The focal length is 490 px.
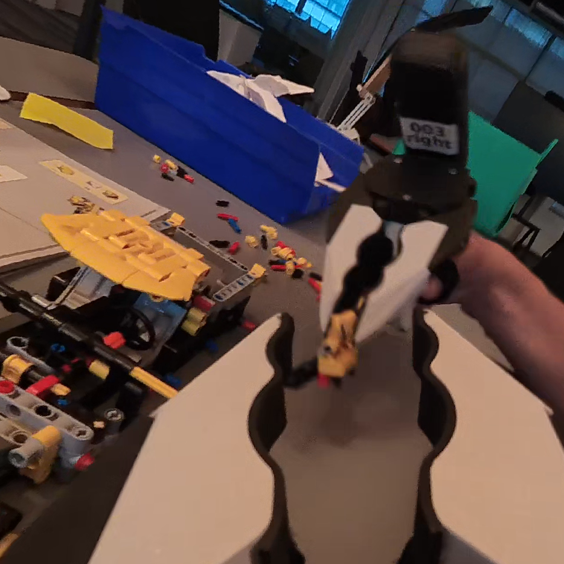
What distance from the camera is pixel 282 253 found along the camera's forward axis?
0.508m

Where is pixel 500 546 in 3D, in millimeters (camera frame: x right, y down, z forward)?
(31, 37, 60)

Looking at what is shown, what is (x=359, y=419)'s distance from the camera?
316 millimetres

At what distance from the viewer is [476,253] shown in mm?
363

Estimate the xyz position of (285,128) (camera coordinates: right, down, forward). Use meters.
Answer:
(0.012, -0.158, 0.560)

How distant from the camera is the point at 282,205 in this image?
1.941 ft

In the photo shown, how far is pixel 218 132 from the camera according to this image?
59.7cm

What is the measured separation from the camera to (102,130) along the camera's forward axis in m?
0.592

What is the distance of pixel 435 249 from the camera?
0.296 meters

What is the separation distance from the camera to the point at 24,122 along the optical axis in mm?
513

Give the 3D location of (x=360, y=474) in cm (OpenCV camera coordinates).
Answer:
(4.7, 11.3, 26.6)

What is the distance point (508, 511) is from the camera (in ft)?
0.212
